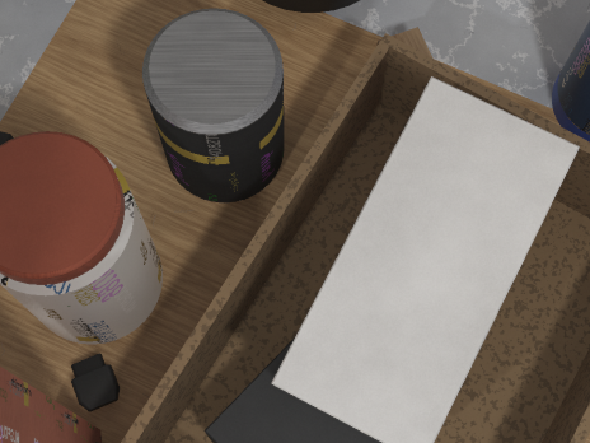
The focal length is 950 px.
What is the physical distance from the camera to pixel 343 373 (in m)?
0.432

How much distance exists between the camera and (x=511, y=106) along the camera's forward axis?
1.750ft

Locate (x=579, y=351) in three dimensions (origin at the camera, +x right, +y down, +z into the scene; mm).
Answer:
(169, 78, 560)

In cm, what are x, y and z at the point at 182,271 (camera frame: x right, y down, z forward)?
(-6.8, 3.1, 57.8)

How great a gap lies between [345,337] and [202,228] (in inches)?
7.05

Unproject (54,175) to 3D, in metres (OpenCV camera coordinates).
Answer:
(-0.113, -0.022, 0.450)

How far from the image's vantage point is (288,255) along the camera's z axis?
1.900 ft

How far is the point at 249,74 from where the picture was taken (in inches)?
19.66

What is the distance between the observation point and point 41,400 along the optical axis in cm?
41.4

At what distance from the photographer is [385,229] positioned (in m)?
0.443

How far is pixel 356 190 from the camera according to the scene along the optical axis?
0.593 meters

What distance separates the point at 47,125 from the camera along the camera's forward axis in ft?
2.000

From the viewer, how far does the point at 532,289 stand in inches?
22.55
